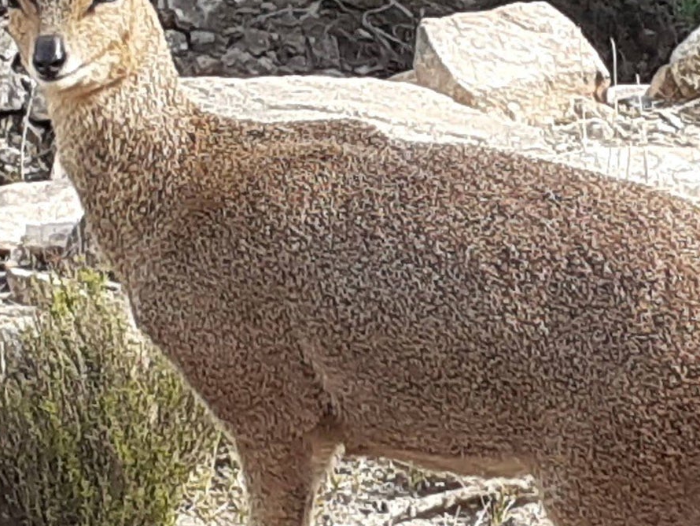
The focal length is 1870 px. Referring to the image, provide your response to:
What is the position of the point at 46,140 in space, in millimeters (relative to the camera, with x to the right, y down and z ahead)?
(-2081, -841, 12942)

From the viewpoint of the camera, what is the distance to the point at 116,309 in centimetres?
584

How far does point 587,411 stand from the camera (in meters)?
3.85

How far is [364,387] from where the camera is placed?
13.5 feet

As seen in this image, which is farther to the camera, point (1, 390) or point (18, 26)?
point (1, 390)

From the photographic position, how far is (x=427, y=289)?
4.05 metres

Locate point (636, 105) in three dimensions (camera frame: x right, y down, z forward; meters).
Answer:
(1.43, -0.78, 9.23)

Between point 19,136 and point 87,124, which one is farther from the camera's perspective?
point 19,136

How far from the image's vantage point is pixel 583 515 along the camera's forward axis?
387cm

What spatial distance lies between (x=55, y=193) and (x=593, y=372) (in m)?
5.46

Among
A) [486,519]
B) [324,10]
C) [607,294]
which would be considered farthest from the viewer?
[324,10]

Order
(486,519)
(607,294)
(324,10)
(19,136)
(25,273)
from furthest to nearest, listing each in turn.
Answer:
(324,10) → (19,136) → (25,273) → (486,519) → (607,294)

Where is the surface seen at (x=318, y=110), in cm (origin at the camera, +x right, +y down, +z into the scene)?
(-12, -60, 740)

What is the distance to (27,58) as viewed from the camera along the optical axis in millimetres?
4329

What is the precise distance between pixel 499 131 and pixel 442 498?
2.81m

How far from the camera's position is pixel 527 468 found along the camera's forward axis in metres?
4.05

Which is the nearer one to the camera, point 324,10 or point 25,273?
point 25,273

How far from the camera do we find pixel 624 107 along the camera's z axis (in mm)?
9226

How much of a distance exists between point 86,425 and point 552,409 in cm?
186

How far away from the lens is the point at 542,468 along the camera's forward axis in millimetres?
3961

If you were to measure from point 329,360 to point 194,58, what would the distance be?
35.6ft

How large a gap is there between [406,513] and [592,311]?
1785 millimetres

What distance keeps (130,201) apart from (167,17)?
10.5 metres
